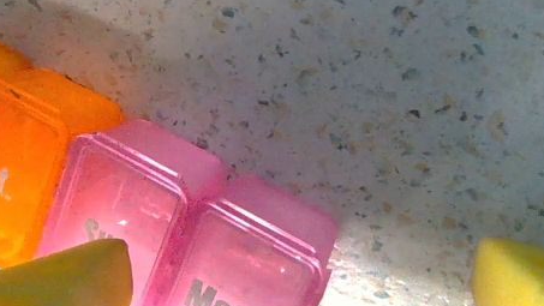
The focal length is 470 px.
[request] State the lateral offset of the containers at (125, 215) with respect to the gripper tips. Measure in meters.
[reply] left 0.035
